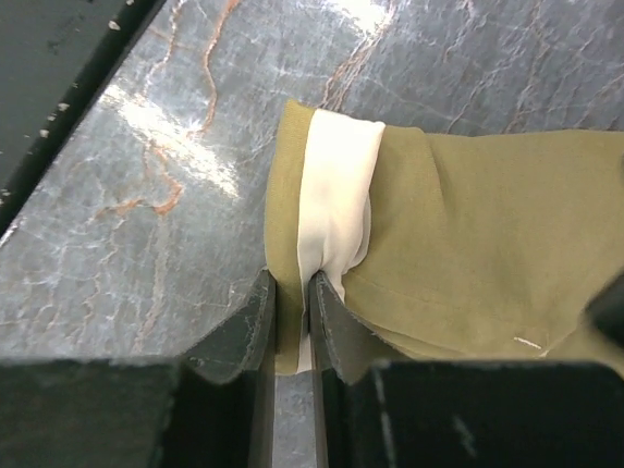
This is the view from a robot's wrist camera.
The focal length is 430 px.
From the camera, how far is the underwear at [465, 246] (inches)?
Around 6.0 inches.
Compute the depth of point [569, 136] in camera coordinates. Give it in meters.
Approximately 0.147 meters.
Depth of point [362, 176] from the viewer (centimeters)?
13.3 centimeters or so.
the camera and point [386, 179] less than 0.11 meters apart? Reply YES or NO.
NO
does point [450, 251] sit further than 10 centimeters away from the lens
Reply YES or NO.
YES
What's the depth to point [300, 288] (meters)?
It's 0.136 meters away.
